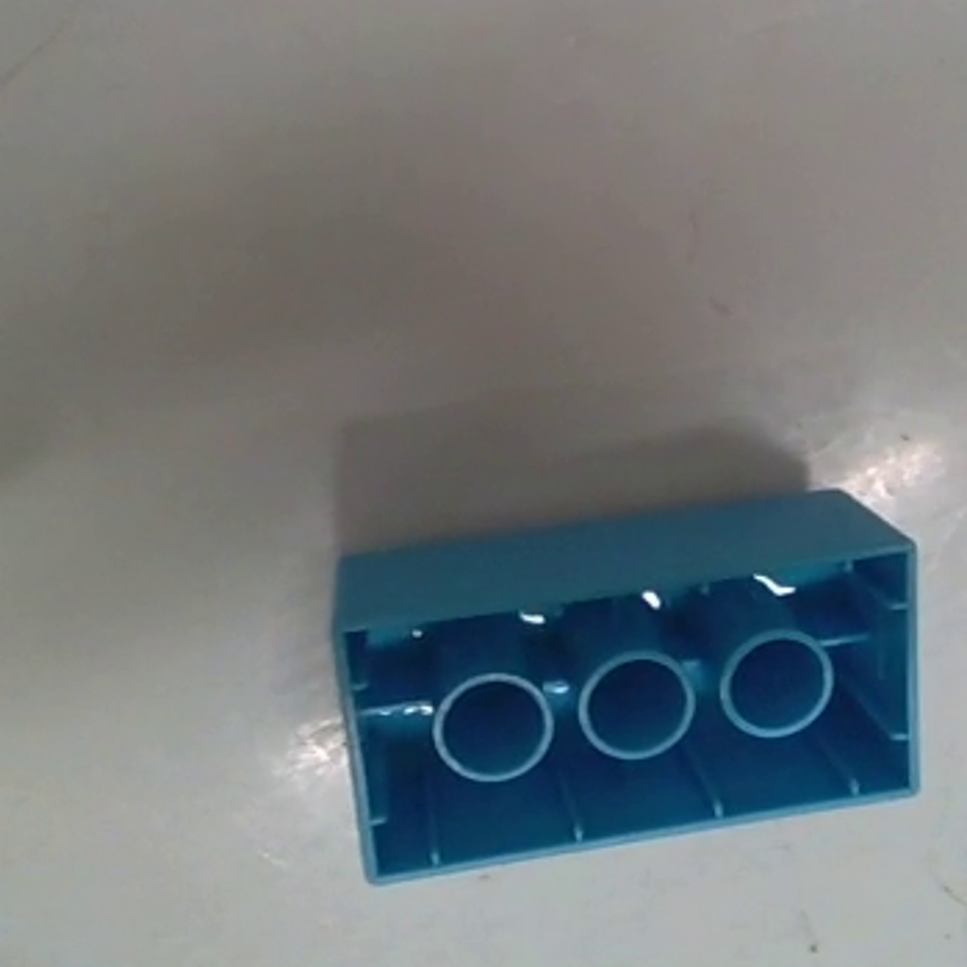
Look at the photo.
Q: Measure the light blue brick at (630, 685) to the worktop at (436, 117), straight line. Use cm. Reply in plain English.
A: Straight-line distance, the light blue brick at (630, 685) to the worktop at (436, 117): 6.9cm.
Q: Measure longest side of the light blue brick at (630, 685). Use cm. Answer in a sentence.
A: The actual length of the light blue brick at (630, 685) is close to 6.2cm.
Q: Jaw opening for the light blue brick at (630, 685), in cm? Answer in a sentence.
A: The breadth of the light blue brick at (630, 685) is about 3.5cm.
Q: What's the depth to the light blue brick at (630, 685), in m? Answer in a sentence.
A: The camera sees the light blue brick at (630, 685) at a depth of 0.123m.
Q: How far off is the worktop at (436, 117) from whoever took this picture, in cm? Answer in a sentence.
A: The camera is separated from the worktop at (436, 117) by 12.6cm.
